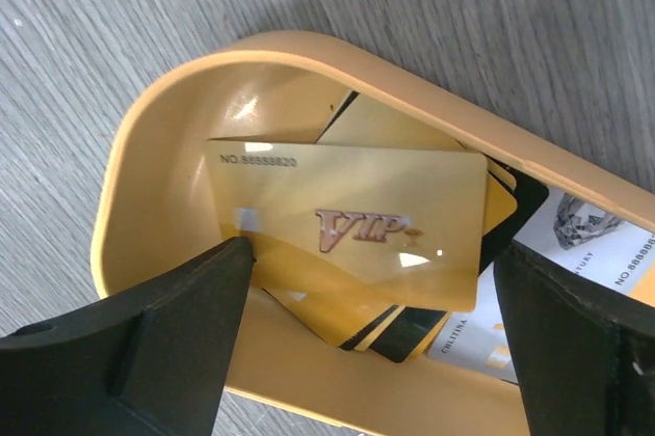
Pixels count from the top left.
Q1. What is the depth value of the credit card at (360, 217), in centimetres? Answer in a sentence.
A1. The credit card at (360, 217) has a depth from the camera of 12.8 cm.

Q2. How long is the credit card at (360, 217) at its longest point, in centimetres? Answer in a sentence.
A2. Along its longest axis, the credit card at (360, 217) measures 7.9 cm.

